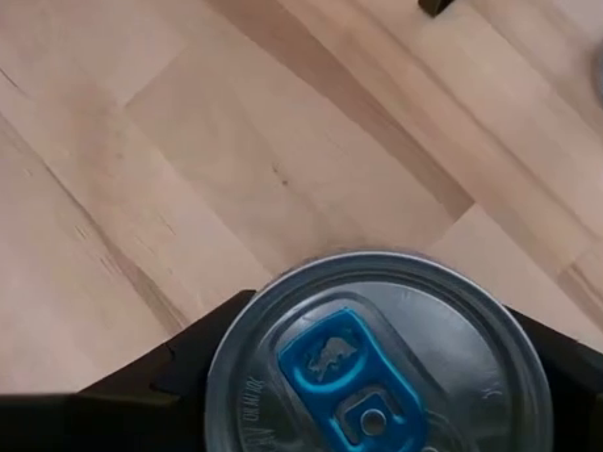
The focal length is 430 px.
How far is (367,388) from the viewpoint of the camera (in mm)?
66

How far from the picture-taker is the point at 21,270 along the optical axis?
215 mm

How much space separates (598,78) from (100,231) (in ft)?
0.805

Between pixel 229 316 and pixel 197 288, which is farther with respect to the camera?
pixel 197 288

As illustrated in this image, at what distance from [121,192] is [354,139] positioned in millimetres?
116

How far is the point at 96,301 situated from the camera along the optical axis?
0.210 metres

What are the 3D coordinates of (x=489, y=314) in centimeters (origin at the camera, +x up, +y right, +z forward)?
(-1.5, 3.1, 6.9)

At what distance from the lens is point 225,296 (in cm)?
20.3

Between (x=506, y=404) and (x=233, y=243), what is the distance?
0.155m

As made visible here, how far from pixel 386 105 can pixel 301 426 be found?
0.167m

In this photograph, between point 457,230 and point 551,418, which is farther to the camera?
point 457,230

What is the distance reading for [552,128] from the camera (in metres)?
0.194

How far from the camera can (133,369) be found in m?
0.066

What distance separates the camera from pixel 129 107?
0.216 meters

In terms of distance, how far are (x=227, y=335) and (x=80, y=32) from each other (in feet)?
0.705

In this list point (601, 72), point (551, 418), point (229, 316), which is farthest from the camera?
point (601, 72)

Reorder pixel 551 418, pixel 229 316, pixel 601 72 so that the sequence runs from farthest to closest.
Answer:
pixel 601 72, pixel 229 316, pixel 551 418

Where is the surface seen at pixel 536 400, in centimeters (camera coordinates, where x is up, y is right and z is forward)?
(-2.9, 3.9, 6.8)

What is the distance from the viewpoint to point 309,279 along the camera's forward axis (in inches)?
2.77

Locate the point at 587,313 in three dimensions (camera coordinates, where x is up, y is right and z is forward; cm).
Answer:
(-4.0, 13.0, 18.6)

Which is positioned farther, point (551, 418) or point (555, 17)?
point (555, 17)

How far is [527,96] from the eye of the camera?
196 millimetres

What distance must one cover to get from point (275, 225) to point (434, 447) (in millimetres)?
147
